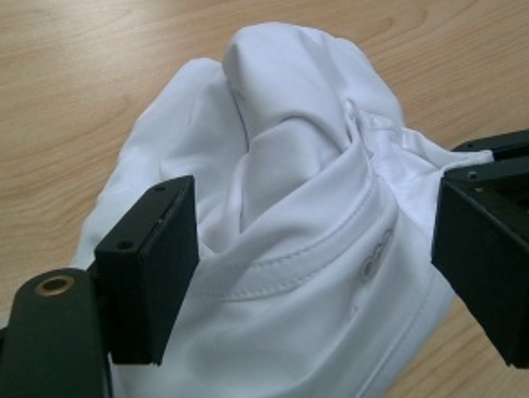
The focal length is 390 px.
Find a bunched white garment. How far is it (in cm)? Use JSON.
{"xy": [296, 190], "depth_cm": 10.9}
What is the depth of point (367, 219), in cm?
11.5
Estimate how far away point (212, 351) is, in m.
0.099
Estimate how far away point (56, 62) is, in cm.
18.8
